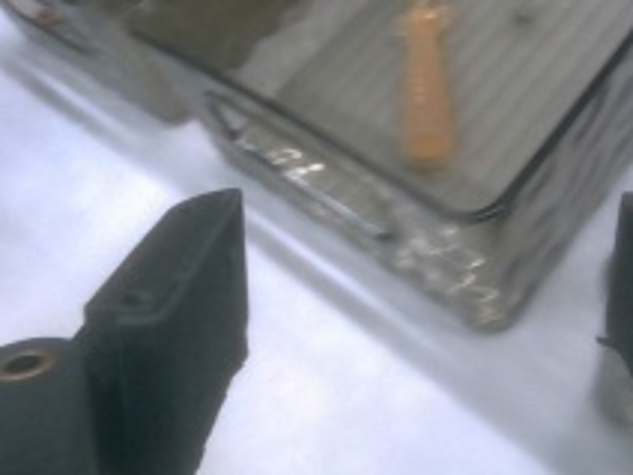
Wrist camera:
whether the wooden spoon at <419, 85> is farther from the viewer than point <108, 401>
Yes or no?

yes

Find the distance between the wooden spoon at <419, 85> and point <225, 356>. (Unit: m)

Roughly 0.193 m in a straight line.

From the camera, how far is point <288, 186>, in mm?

I'd estimate 245 mm.

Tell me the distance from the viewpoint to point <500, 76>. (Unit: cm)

About 26.5 cm.

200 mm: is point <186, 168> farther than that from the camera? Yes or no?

yes

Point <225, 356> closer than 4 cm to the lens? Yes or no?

no

